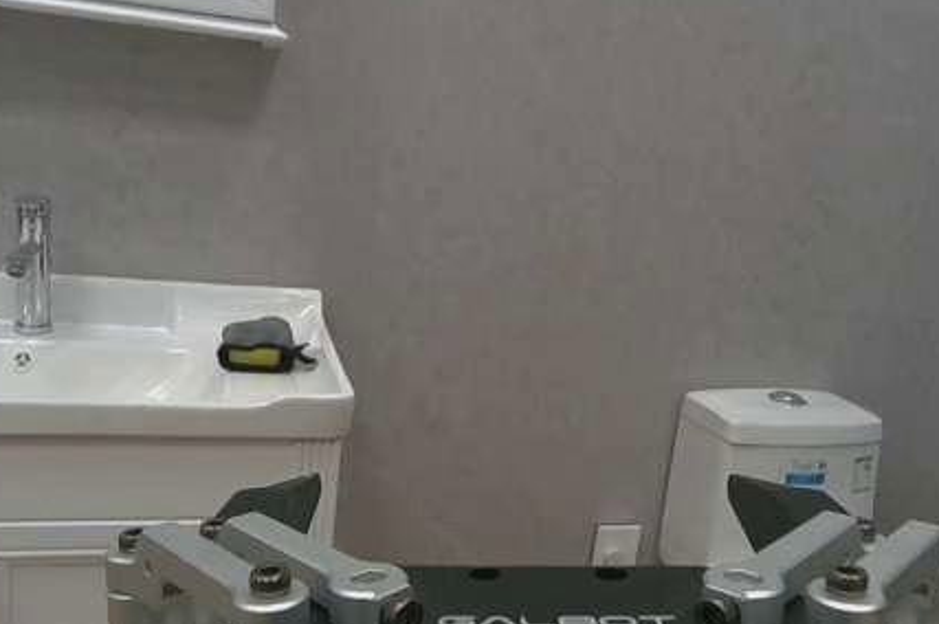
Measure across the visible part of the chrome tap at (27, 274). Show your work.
Real span ≈ 19.6 cm
Endpoints: (26, 196), (29, 334)
Span in the image = √((29 − 26)² + (334 − 196)²) = 138 px
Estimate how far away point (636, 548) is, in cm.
159.8
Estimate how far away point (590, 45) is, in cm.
142.2
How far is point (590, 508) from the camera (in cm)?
159.9
